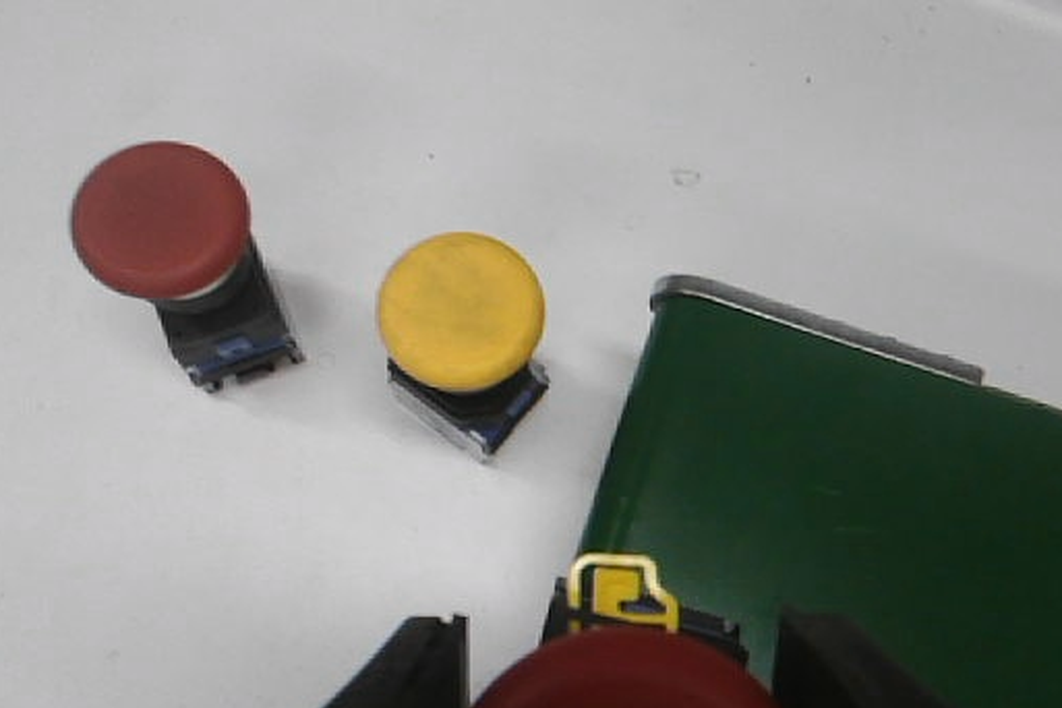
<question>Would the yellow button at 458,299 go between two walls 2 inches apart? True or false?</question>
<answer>True</answer>
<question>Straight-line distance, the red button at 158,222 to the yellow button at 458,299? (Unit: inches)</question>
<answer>2.7</answer>
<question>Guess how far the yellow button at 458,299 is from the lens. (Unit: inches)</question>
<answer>9.1</answer>
